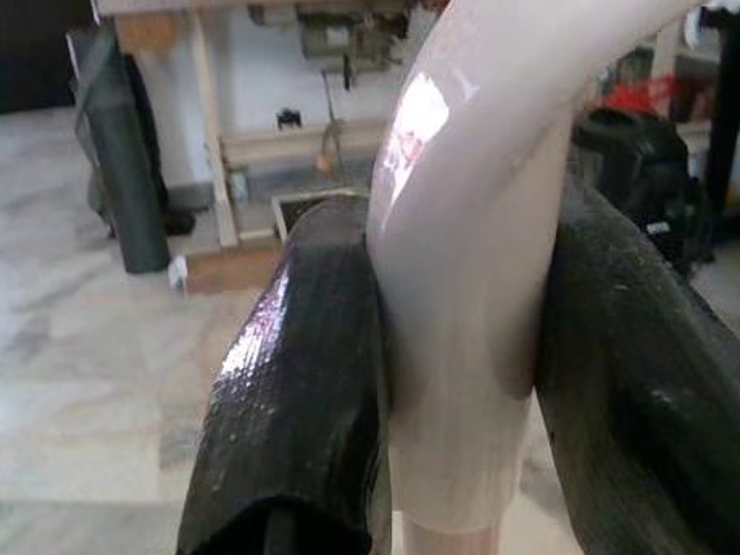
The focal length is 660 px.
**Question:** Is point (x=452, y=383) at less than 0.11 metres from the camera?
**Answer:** yes

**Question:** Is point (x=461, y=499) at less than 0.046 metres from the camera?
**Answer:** no

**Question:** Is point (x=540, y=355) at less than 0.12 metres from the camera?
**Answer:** yes

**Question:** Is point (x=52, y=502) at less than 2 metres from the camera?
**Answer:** yes

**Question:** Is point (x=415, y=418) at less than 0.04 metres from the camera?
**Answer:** no

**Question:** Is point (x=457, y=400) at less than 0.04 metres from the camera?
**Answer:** no

